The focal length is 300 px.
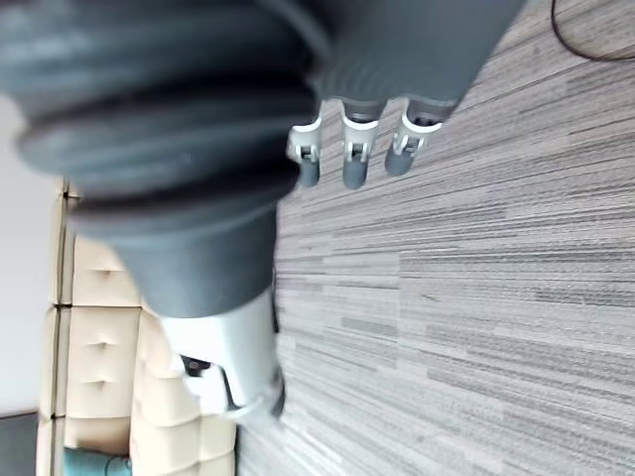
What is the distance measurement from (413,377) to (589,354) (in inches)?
13.20

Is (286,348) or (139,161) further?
(286,348)

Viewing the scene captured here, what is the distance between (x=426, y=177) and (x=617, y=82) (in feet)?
1.13

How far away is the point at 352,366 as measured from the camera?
2.744ft

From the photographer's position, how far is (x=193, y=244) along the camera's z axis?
91mm

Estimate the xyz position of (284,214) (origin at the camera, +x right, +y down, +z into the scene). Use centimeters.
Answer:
(-9.8, -13.4, 116.4)

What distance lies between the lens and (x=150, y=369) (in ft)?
3.84

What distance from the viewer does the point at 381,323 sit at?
778mm

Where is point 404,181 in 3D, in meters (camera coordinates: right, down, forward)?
(0.240, -0.170, 0.759)

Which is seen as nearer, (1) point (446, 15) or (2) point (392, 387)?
(1) point (446, 15)

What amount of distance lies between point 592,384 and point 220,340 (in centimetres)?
60.0

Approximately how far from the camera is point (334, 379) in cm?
88.1

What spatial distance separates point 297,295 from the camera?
1051 millimetres

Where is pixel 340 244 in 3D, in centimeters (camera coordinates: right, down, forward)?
(9.6, -1.4, 91.2)

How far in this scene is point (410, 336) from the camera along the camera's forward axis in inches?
28.13

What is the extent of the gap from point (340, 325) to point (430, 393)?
294mm

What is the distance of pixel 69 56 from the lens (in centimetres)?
5.3

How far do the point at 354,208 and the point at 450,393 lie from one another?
1.706 ft

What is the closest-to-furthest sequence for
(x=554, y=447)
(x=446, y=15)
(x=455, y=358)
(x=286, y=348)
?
(x=446, y=15) → (x=554, y=447) → (x=455, y=358) → (x=286, y=348)

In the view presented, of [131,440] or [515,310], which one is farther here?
[131,440]

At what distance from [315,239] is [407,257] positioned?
0.36 m

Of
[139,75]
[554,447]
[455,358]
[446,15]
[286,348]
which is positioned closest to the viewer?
[139,75]

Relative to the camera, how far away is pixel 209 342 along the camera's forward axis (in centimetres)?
18.2
